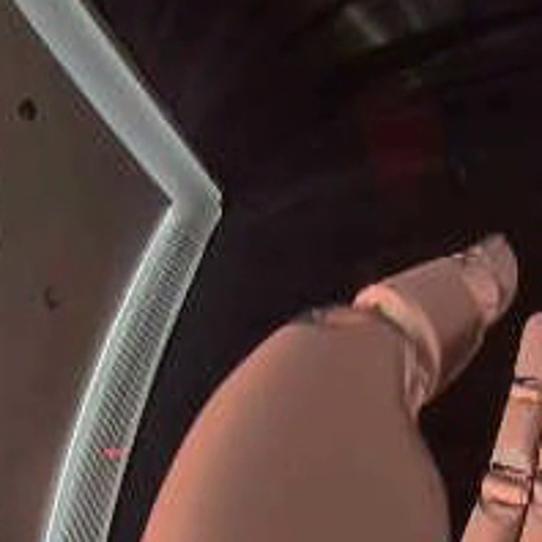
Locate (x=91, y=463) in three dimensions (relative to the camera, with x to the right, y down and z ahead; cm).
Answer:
(-87.4, 62.7, 162.0)

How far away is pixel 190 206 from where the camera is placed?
7.353 feet

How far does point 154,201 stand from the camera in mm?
2221

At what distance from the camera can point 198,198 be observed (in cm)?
227.7

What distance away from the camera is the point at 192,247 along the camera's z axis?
2.135m

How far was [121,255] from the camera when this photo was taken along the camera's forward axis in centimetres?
204.3

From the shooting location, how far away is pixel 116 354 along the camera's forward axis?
1837 mm

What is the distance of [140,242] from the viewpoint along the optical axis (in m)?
2.104

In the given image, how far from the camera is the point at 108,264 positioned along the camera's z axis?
78.76 inches

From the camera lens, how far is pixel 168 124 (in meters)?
2.434
